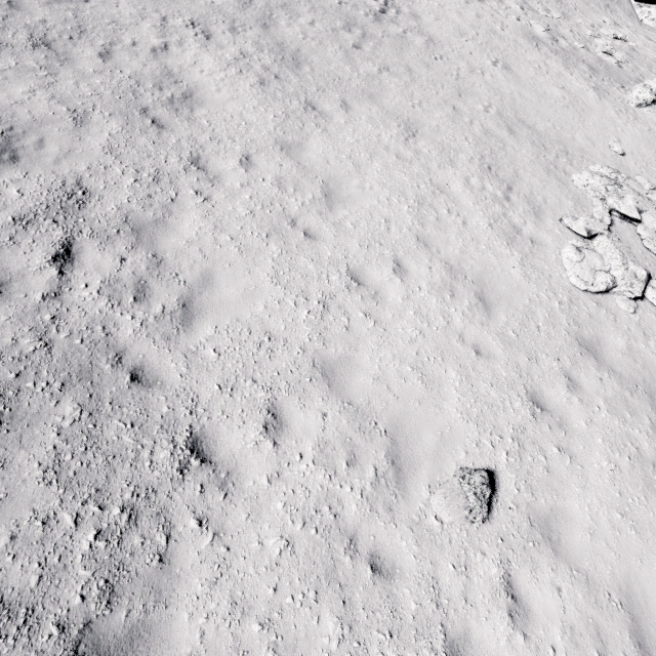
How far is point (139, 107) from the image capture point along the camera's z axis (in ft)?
23.6

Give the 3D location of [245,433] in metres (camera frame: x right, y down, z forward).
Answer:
(-1.19, 1.52, 4.75)

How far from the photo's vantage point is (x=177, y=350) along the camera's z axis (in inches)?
200

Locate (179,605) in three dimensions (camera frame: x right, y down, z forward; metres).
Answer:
(-1.64, 3.08, 3.64)

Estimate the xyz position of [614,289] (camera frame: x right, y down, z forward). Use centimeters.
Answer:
(707, -95, 809)

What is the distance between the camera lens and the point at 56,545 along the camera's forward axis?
351 cm

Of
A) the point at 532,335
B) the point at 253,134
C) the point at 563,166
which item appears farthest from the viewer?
the point at 563,166

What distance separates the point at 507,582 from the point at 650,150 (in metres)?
16.8

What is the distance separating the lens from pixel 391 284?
6.81m

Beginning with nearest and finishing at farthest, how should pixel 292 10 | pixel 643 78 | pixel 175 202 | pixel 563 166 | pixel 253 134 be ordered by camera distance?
1. pixel 175 202
2. pixel 253 134
3. pixel 563 166
4. pixel 292 10
5. pixel 643 78

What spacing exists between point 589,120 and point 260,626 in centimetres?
1886

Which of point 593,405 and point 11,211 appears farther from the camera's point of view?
point 593,405

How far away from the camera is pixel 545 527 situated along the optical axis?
515 cm

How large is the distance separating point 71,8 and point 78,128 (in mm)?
4289

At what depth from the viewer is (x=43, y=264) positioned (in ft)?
16.2

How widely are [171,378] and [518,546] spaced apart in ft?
18.8

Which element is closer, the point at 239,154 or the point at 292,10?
the point at 239,154

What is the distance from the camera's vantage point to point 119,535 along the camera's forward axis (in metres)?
3.75

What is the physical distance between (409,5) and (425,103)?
8.43 m

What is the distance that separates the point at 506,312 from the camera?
7.21 metres

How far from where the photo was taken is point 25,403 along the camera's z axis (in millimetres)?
4027

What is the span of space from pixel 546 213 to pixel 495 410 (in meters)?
6.57

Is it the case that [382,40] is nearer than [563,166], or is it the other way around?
[563,166]
